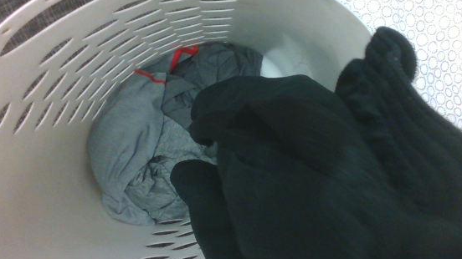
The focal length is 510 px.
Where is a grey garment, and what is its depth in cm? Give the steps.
Pixel: (125, 134)
Opposite edges: (116, 218), (131, 77)
Size in the image = √((131 - 116)² + (218 - 77)²) = 142 px
Real size ≈ 25.8 cm
Depth = focal length × real size / size in the image = 510 × 25.8 / 142 = 92.7 cm
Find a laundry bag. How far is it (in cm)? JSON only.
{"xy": [56, 59], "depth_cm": 58.8}
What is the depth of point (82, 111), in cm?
84.7
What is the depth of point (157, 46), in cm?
85.8
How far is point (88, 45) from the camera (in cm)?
62.7
